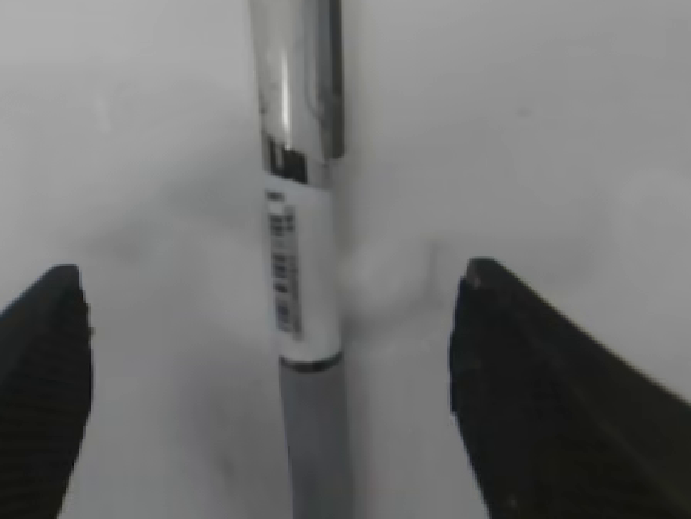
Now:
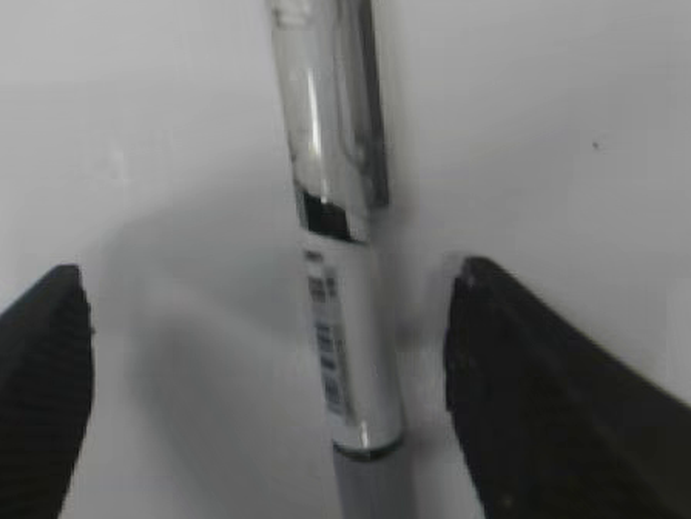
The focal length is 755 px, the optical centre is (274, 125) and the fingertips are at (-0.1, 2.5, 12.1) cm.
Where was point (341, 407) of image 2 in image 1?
[290, 325]
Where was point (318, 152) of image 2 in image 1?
[285, 105]
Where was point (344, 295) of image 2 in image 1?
[301, 230]
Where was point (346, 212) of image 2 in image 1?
[306, 158]
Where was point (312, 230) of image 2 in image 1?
[275, 174]
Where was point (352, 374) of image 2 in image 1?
[302, 297]
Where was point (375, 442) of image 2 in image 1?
[318, 356]
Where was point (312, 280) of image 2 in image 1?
[272, 216]
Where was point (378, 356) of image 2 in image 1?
[326, 282]
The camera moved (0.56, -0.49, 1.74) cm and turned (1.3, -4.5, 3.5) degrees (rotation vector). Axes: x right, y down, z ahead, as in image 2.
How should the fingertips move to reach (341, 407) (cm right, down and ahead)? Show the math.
In image 1: (290, 325)
Lens distortion: small
Corrected for the turn = (290, 325) rotated by (-1.3, 4.5, -3.5) degrees = (363, 341)
Parallax in y = 341 - 407 = -66 px
Pixels from centre = 341 - 125 = 216 px
Depth = (focal length * move down - pixels from centre * move ahead) / parallax = (755 * (-0.49) - 216 * 1.74) / (-66) = (-369.95 - 375.84) / (-66) = -745.79 / (-66) = 11.3 cm
Right of the camera = (x - centre x) * depth / focal length = (341 - 274) * 11.3 / 755 = 1.0 cm
Down from the camera = (y - centre y) * depth / focal length = (407 - 125) * 11.3 / 755 = 4.2 cm
From the fingertips = (right, down, depth) - fingertips = (1.0, 4.2, 11.3) - (-0.1, 2.5, 12.1) = (1.1, 1.7, -0.8) cm
Between the fingers? maybe
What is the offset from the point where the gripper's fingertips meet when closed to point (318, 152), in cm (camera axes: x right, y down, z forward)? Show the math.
In image 1: (285, 105)
Lens distortion: small
Corrected for the turn = (285, 105) rotated by (-1.3, 4.5, -3.5) degrees = (344, 120)
Parallax in y = 120 - 152 = -32 px
Pixels from centre = 120 - 125 = -5 px
Depth = (focal length * move down - pixels from centre * move ahead) / parallax = (755 * (-0.49) - (-5) * 1.74) / (-32) = (-369.95 - (-8.7)) / (-32) = -361.25 / (-32) = 11.3 cm
Right of the camera = (x - centre x) * depth / focal length = (318 - 274) * 11.3 / 755 = 0.7 cm
Down from the camera = (y - centre y) * depth / focal length = (152 - 125) * 11.3 / 755 = 0.4 cm
From the fingertips = (right, down, depth) - fingertips = (0.7, 0.4, 11.3) - (-0.1, 2.5, 12.1) = (0.8, -2.1, -0.8) cm
Between the fingers? no
